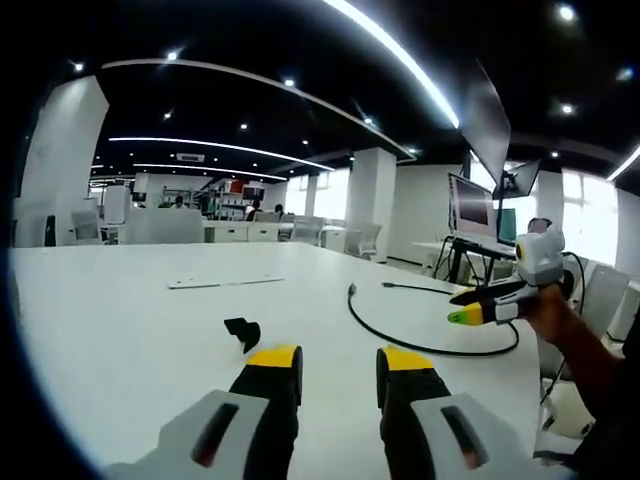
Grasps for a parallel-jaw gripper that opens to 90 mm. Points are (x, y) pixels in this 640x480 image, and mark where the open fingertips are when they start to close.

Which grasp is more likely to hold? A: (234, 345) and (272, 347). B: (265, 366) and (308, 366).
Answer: A

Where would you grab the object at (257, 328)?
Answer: [[236, 346], [269, 349]]

